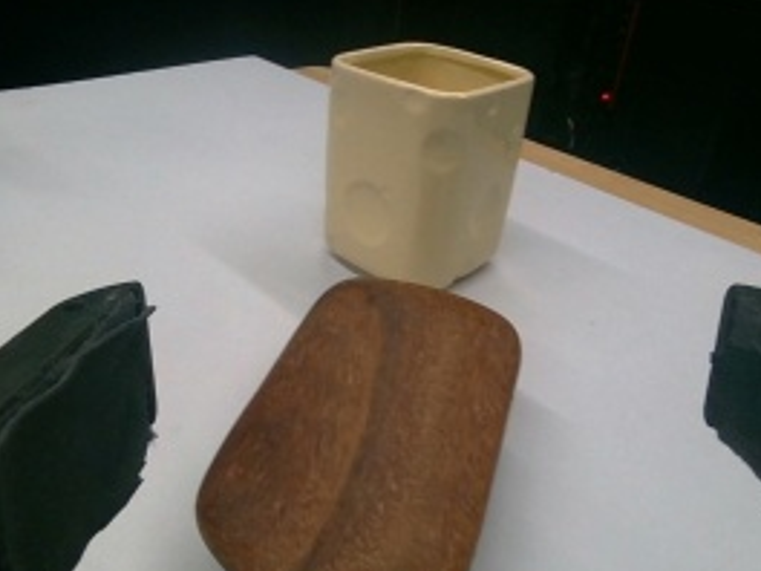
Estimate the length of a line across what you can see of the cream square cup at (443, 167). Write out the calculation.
Actual span ≈ 9.6 cm
Opposite edges: (326, 146), (510, 179)
Apparent span = √((510 - 326)² + (179 - 146)²) = 187 px
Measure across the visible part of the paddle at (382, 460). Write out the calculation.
Actual span ≈ 7.9 cm
Opposite edges: (236, 427), (488, 485)
Apparent span = √((488 - 236)² + (485 - 427)²) = 259 px
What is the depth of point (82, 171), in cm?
42.6
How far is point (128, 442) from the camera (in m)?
0.083
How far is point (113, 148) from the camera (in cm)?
46.4
